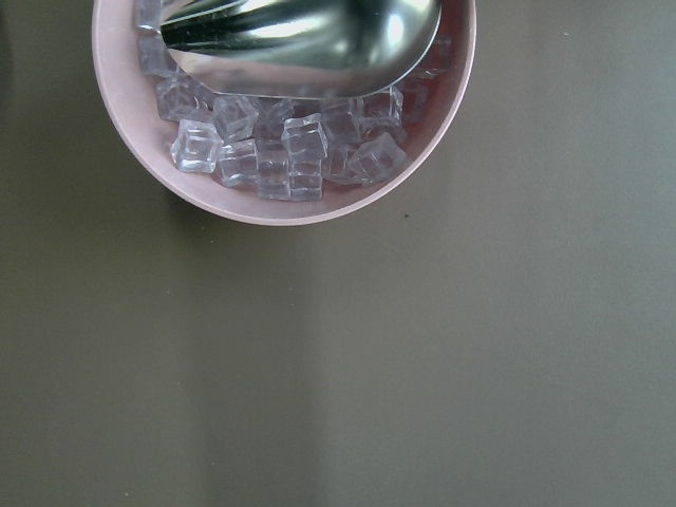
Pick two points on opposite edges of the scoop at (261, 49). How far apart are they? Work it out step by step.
True span ~ 13.9 cm
Endpoints: (169, 49), (427, 49)
Span in pixels = 427 - 169 = 258 px
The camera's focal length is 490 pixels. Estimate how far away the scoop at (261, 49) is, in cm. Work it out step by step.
Depth = focal length * true span / span in pixels = 490 * 13.9 / 258 = 26.4 cm
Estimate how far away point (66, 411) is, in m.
0.37
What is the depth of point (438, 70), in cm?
27.5
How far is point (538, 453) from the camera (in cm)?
34.7
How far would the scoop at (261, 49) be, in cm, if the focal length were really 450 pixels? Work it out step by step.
Depth = focal length * true span / span in pixels = 450 * 13.9 / 258 = 24.2 cm
